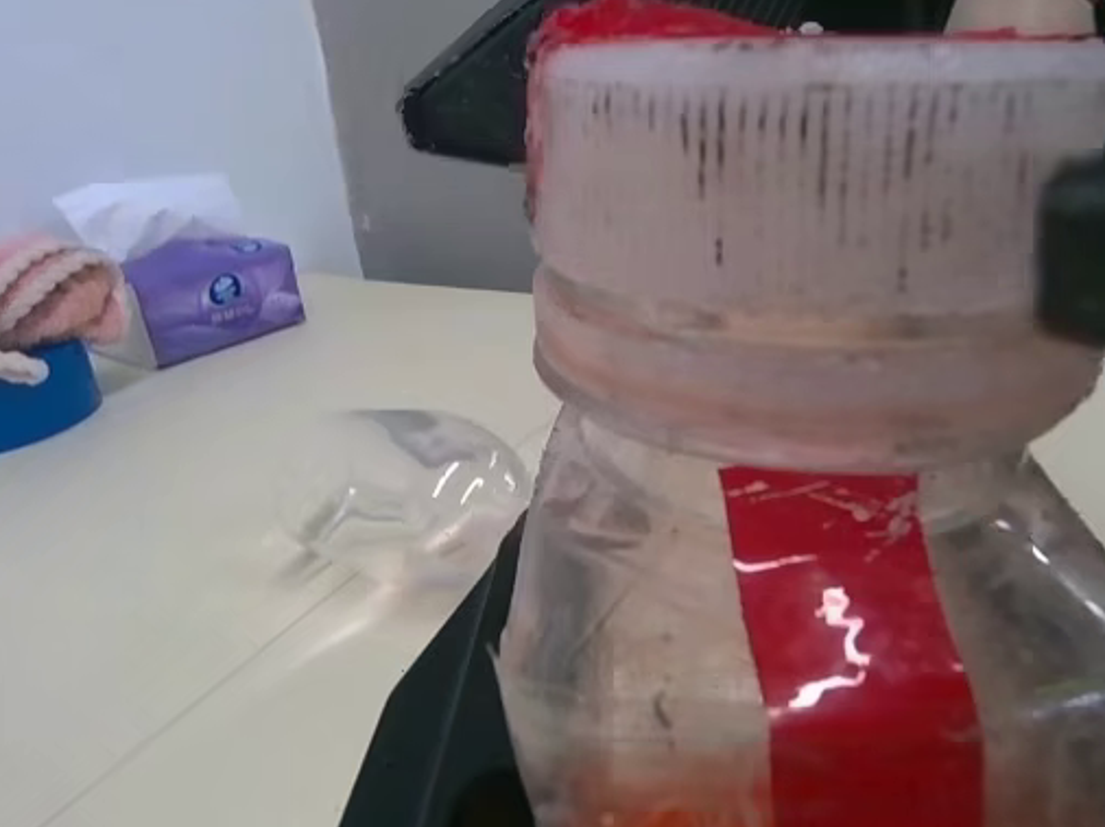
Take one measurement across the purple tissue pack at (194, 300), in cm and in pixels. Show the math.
True size ≈ 8.4 cm
Edge pixels: (176, 241), (210, 352)
Size in the image = √((210 − 176)² + (352 − 241)²) = 116 px
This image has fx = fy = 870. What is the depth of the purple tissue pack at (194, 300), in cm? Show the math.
Depth = focal length × true size ÷ size in the image = 870 × 8.4 ÷ 116 = 63.0 cm
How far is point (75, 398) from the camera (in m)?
0.514
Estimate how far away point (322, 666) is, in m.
0.301
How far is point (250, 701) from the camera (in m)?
0.288
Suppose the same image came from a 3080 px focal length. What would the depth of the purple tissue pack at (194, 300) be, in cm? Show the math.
Depth = focal length × true size ÷ size in the image = 3080 × 8.4 ÷ 116 = 223.0 cm
